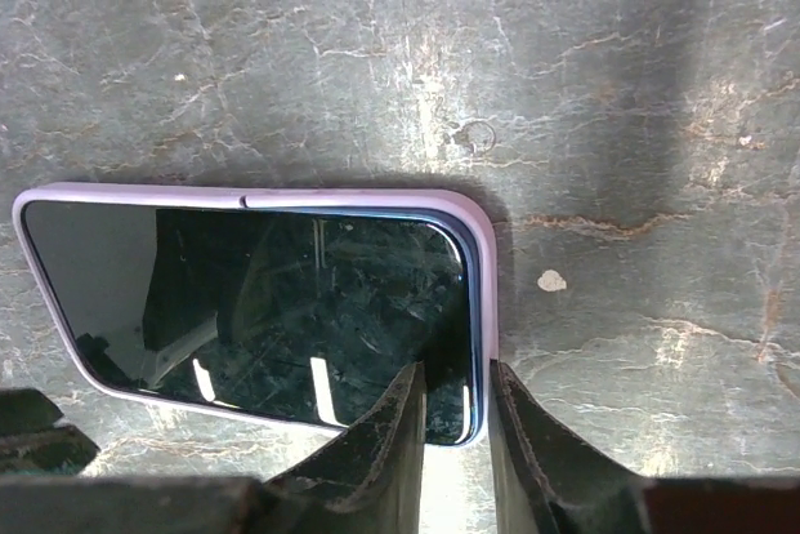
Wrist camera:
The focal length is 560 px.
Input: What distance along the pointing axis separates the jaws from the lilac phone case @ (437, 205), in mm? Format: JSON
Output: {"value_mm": 24}
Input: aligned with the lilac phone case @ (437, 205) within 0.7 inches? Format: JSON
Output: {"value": false}
